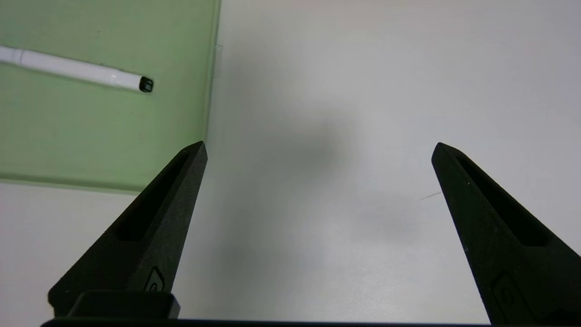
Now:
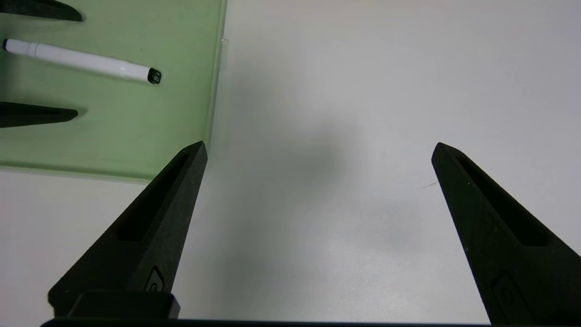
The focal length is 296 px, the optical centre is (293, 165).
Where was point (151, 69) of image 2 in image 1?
[143, 77]
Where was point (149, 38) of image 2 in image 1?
[139, 44]
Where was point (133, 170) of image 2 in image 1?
[123, 181]
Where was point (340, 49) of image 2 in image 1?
[337, 56]
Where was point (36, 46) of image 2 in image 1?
[22, 53]
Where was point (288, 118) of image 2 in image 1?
[284, 127]
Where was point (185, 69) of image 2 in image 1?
[177, 77]
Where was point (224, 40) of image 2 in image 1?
[217, 46]
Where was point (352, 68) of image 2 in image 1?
[350, 75]
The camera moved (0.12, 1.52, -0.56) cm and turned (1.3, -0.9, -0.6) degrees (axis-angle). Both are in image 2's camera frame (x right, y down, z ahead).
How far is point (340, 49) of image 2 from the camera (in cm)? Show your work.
Same point in image 1: (337, 56)
Lens distortion: small
Without the rotation = (337, 56) rotated by (-1.3, 0.9, 0.6) degrees = (342, 64)
Parallax in y = 64 − 49 = 15 px
Pixels from centre = 64 − 165 = -101 px
Depth = (focal length × move down − pixels from centre × move ahead) ÷ parallax = (296 × 1.52 − (-101) × (-0.56)) ÷ 15 = (449.92 − 56.56) ÷ 15 = 393.36 ÷ 15 = 26.2 cm
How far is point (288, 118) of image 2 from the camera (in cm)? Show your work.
Same point in image 1: (284, 127)
Lens distortion: small
Without the rotation = (284, 127) rotated by (-1.3, 0.9, 0.6) degrees = (289, 134)
Parallax in y = 134 − 118 = 16 px
Pixels from centre = 134 − 165 = -31 px
Depth = (focal length × move down − pixels from centre × move ahead) ÷ parallax = (296 × 1.52 − (-31) × (-0.56)) ÷ 16 = (449.92 − 17.36) ÷ 16 = 432.56 ÷ 16 = 27.0 cm
